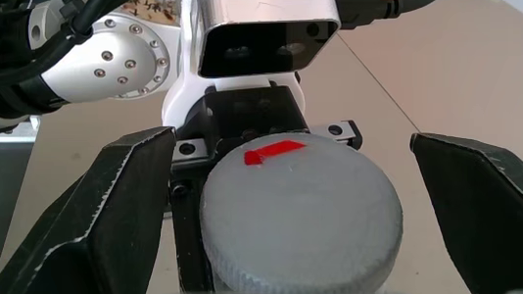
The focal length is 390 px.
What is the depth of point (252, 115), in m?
0.148
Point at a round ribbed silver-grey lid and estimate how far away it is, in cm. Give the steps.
Position in the image: (299, 221)
Opposite edges: (202, 188), (395, 259)
Size in pixels = sqrt((395 - 202)^2 + (259 - 188)^2) = 206 px
Physical size: about 4.7 cm
Distance = focal length * physical size / size in pixels = 390 * 4.7 / 206 = 8.9 cm
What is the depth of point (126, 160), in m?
0.073
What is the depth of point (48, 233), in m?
0.059
